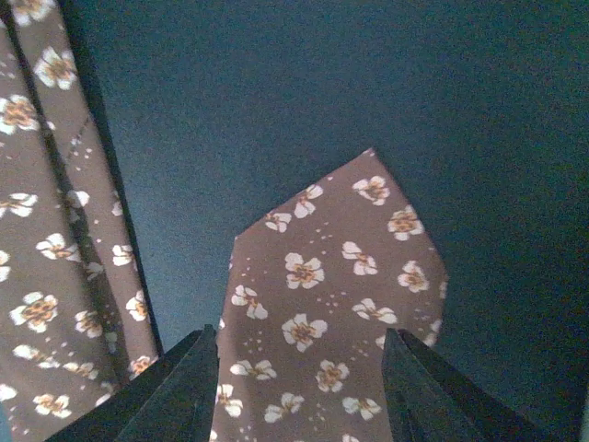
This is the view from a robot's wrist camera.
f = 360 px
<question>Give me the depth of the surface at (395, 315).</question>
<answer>The camera depth at the surface at (395, 315) is 4.6in.</answer>
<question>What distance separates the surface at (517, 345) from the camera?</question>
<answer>The depth of the surface at (517, 345) is 4.9in.</answer>
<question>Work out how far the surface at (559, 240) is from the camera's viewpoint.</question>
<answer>The surface at (559, 240) sits 4.8in from the camera.</answer>
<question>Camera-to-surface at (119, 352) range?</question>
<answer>The depth of the surface at (119, 352) is 4.4in.</answer>
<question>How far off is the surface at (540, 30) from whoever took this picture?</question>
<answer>The camera depth at the surface at (540, 30) is 4.5in.</answer>
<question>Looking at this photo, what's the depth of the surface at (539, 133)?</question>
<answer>The camera sees the surface at (539, 133) at a depth of 4.6in.</answer>
